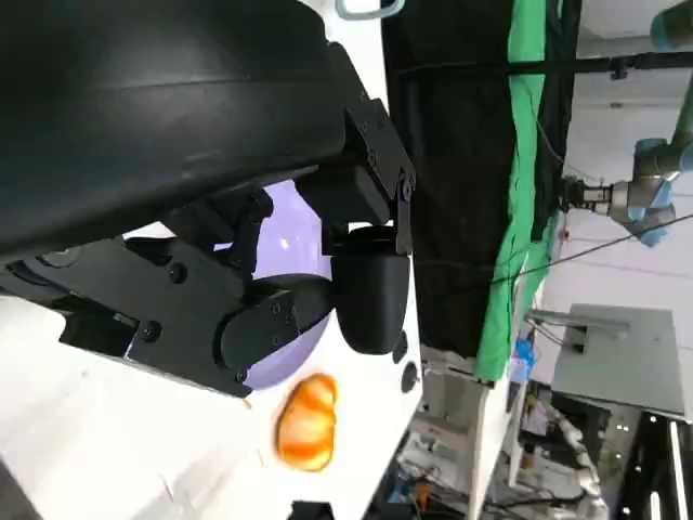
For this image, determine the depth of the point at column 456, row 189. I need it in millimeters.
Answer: 952
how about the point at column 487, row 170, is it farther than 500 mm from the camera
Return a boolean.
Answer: True
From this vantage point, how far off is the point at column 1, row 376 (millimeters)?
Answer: 223
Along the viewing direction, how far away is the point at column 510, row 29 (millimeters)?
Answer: 776
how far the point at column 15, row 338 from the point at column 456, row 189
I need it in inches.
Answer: 33.8
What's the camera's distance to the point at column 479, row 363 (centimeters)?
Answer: 107.0
